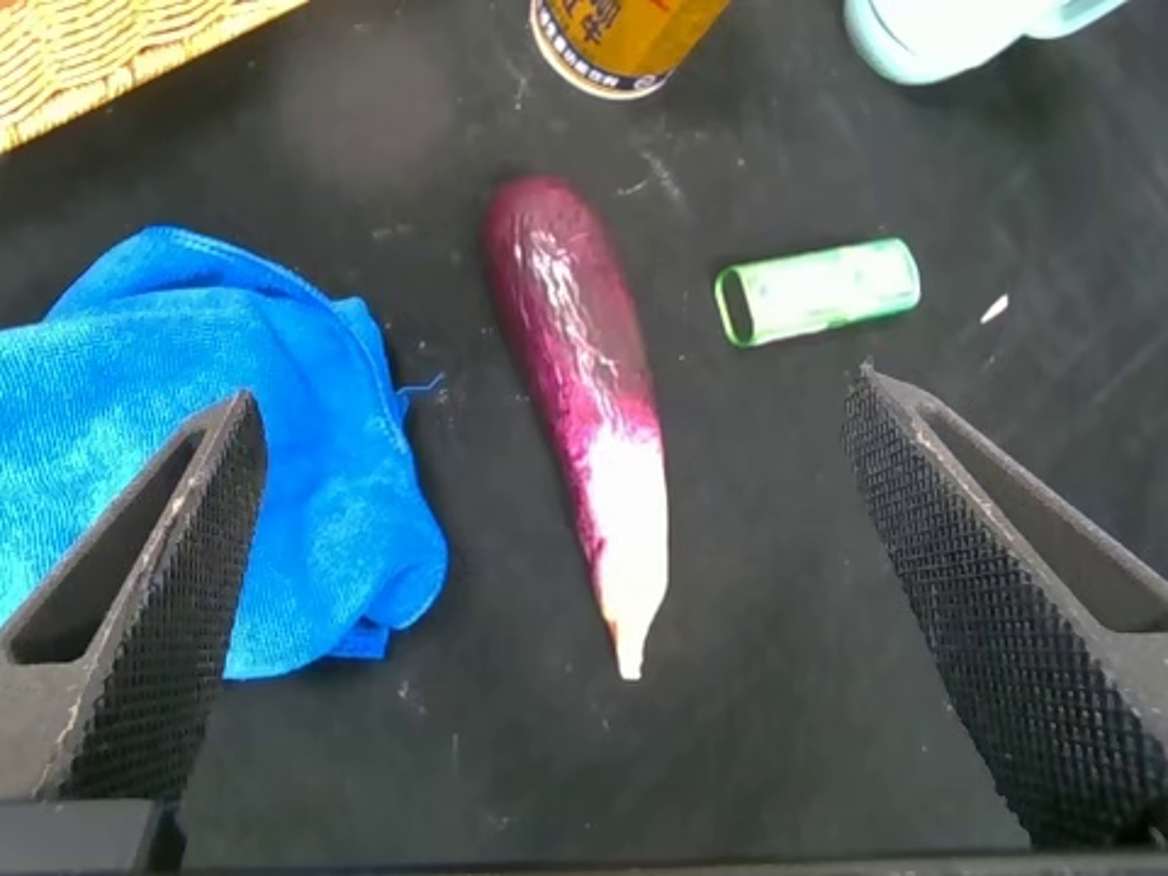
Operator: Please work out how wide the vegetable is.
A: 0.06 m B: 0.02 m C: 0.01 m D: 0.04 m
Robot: D
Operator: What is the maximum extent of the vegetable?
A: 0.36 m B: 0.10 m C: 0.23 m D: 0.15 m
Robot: D
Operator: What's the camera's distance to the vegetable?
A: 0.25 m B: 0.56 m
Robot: A
